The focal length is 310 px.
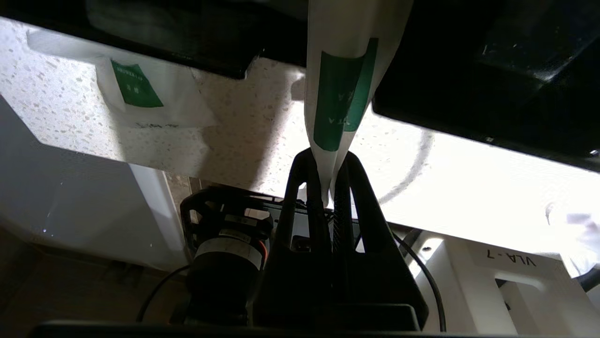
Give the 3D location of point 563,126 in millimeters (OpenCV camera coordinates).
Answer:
(96, -17, 112)

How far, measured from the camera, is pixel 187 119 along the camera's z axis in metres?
0.182

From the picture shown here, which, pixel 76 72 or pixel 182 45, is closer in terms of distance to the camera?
pixel 182 45

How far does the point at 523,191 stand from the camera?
0.210 meters

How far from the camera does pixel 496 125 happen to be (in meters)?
0.105

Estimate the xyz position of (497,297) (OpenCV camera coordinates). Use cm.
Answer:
(21.0, 13.5, 32.6)

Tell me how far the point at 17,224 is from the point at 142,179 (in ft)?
2.872

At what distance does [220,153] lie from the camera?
22.7 centimetres

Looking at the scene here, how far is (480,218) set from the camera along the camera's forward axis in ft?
0.801

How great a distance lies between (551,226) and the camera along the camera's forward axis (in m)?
0.222

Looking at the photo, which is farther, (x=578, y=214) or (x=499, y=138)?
(x=578, y=214)

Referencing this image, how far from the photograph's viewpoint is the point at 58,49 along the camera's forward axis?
0.133 metres

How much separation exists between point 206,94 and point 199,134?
0.136ft

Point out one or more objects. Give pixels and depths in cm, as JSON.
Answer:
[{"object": "counter", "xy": [244, 126], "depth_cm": 19.9}]

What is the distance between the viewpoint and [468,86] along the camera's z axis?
0.377 feet

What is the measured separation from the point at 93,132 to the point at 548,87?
11.11 inches

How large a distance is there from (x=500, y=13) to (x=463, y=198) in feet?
0.483

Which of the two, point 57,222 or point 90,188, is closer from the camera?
point 90,188
